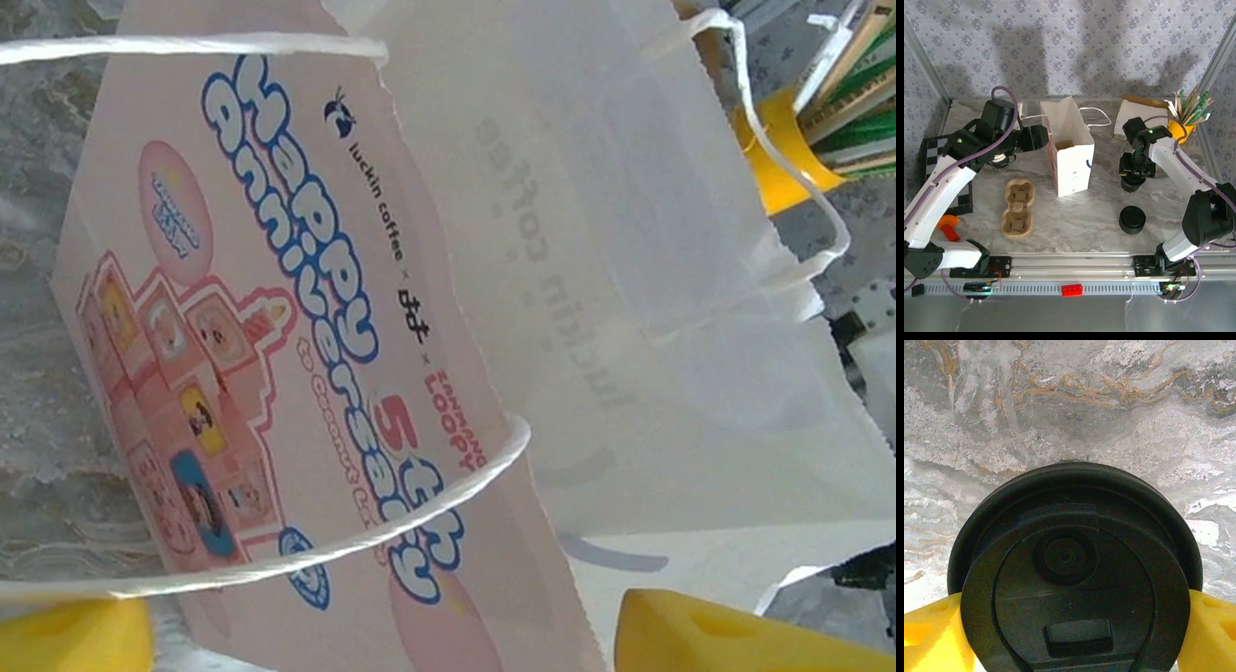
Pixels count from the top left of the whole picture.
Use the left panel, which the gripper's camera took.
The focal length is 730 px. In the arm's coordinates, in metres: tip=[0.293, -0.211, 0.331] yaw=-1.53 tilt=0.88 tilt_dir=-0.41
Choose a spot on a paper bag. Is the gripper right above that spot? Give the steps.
Paper bag: pixel (512, 191)
Going straight down, the gripper lands at: (90, 606)
Offset right in the picture ~ 0.095 m
Offset up in the picture ~ 0.135 m
Picture right, in the arm's axes = (cos(yaw), sin(yaw)) = (cos(-1.53), sin(-1.53)) = (0.041, -0.999)
Picture up, in the arm's axes = (-sin(yaw), cos(yaw)) = (0.999, 0.041)
Move = offset right * picture right + offset up * picture up = 0.095 * (0.041, -0.999) + 0.135 * (0.999, 0.041) = (0.139, -0.089) m
Target = tip + move = (0.293, -0.211) + (0.139, -0.089) = (0.432, -0.300) m
Distance to move = sqrt(0.139**2 + (-0.089)**2) = 0.165 m
Lined up (within 0.02 m)? 0.165 >= 0.02, so no
